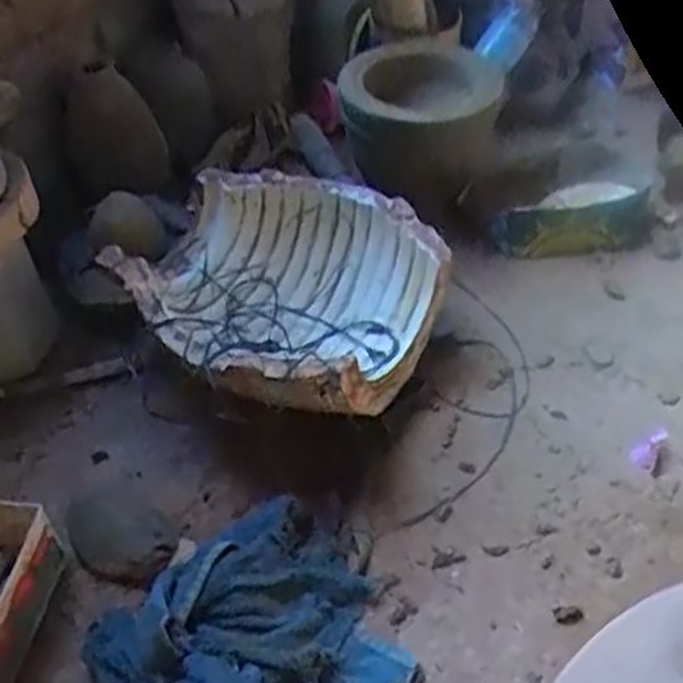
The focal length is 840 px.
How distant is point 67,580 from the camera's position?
81.7 cm

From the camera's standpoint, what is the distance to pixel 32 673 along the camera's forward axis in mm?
759

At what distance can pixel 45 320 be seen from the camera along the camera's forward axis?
1041mm

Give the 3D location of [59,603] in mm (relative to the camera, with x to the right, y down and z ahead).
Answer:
(-274, 254, 807)

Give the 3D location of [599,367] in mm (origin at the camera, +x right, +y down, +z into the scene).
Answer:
(305, 31, 1008)

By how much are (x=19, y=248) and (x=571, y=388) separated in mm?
639

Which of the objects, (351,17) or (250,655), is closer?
(250,655)

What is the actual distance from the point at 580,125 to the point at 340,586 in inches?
34.02

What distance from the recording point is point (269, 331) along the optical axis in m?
1.013

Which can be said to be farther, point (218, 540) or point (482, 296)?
point (482, 296)

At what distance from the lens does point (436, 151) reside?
45.32 inches

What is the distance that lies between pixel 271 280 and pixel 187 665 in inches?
19.31

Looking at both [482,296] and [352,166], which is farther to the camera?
[352,166]

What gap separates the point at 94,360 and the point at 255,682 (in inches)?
17.73

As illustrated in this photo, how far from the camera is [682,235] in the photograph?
116.9 centimetres

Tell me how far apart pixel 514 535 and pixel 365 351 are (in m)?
0.264

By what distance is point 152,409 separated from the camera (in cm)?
92.3

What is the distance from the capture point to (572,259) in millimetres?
1135

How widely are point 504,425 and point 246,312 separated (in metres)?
0.332

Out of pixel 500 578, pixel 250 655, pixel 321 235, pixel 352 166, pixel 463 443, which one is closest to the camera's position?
pixel 250 655

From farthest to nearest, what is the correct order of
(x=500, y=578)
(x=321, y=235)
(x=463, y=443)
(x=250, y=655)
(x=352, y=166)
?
(x=352, y=166), (x=321, y=235), (x=463, y=443), (x=500, y=578), (x=250, y=655)

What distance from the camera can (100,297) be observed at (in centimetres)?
105.1

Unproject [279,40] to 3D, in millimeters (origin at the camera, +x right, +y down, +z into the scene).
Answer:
(-90, -435, 1239)
